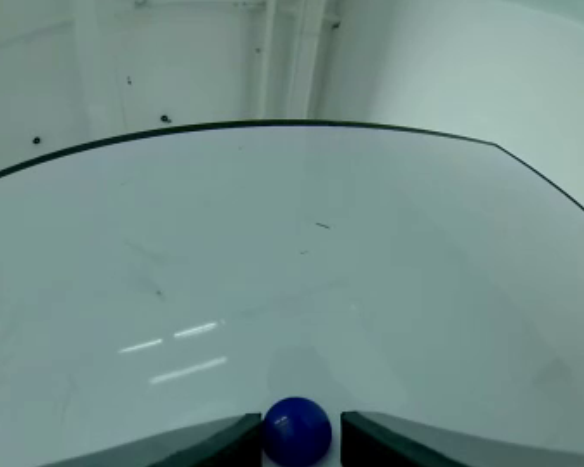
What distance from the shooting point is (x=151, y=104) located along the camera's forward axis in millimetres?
1870

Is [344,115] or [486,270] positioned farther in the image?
[344,115]

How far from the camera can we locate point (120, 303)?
131mm

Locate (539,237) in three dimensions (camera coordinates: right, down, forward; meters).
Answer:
(0.321, -0.010, 0.264)

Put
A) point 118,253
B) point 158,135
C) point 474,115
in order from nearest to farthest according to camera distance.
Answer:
point 118,253 < point 158,135 < point 474,115

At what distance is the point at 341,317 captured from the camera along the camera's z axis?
141mm

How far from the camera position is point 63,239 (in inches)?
6.60

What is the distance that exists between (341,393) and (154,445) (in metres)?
0.095

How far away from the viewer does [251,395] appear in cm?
10.1

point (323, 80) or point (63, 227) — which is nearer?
point (63, 227)

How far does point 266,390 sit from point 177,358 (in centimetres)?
4.7

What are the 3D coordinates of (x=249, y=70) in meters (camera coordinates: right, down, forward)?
(-0.340, -1.328, 2.015)

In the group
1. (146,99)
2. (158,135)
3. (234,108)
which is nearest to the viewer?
(158,135)

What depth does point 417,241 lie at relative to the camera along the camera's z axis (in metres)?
0.208

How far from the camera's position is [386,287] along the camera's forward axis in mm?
163

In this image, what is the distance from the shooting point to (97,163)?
0.267 m

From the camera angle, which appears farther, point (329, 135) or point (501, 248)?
point (329, 135)

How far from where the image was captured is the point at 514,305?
0.163m

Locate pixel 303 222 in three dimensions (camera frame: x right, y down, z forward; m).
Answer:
(0.009, -0.009, 0.208)

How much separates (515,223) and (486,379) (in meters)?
0.259

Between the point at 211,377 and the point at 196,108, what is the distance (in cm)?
232.6

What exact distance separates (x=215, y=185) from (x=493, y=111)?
1.421 meters
